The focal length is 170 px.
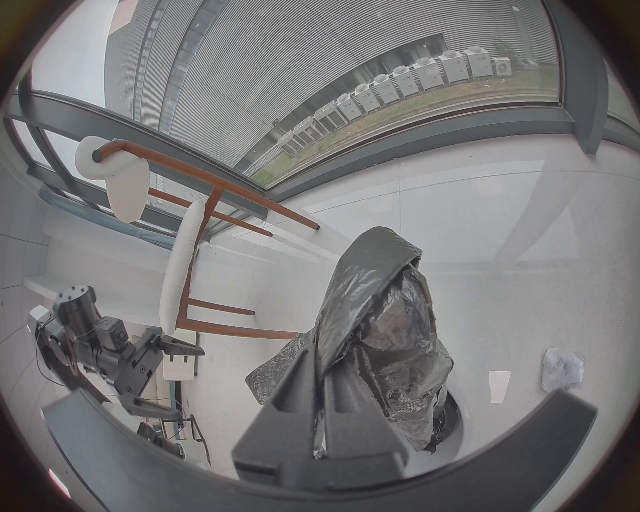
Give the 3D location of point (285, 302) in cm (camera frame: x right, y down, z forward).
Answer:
(-13.9, 18.6, 69.0)

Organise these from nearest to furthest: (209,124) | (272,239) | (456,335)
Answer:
(456,335), (209,124), (272,239)

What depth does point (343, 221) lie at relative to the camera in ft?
1.917

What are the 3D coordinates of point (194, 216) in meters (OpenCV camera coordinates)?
(-0.308, -0.101, 0.360)

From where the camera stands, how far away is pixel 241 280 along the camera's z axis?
1.012 m

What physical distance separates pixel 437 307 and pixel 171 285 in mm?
596

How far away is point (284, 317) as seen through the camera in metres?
0.669

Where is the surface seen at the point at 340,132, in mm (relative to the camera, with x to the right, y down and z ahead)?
(79, -445, 524)

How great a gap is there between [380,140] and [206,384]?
79.64 inches

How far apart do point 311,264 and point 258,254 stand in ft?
1.423

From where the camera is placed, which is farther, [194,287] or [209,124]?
[194,287]

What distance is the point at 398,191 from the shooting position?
46.4 cm

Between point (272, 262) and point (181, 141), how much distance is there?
2.519ft

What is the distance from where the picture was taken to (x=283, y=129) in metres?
0.545

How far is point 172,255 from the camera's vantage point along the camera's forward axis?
1.070 ft

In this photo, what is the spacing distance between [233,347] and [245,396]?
0.298 m

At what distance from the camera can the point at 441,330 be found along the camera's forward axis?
12.46 inches

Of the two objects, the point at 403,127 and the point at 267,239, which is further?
the point at 267,239

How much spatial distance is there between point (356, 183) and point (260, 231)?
509 mm

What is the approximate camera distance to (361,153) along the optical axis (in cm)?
53.1

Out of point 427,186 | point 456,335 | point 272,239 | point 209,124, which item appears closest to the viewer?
point 456,335

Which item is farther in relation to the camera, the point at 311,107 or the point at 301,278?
the point at 301,278

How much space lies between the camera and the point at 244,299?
94.1cm
